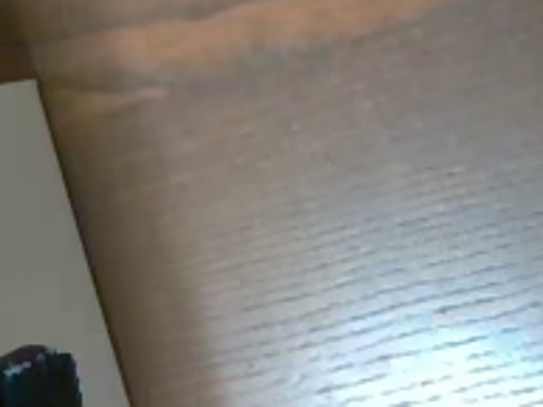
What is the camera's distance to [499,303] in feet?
0.959

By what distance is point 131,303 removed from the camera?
1.106ft

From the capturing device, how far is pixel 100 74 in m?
0.323

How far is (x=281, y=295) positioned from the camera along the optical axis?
1.042ft

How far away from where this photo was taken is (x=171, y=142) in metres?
0.319

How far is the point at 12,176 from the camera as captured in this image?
0.318 m

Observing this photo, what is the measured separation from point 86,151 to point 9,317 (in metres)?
0.059

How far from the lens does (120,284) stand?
337 mm

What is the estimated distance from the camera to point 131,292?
1.103 feet

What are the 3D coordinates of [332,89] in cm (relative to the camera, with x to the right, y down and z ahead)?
(2.0, -3.6, 29.6)

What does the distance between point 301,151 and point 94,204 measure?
0.075m

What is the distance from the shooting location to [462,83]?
0.281 meters

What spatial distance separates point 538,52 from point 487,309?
0.085m

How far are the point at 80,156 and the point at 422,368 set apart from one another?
0.134m

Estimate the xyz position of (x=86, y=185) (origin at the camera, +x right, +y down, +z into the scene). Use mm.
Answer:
(-59, -7, 333)

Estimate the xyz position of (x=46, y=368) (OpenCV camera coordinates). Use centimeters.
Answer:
(-2.2, 1.6, 10.5)

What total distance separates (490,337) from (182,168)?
0.115 meters
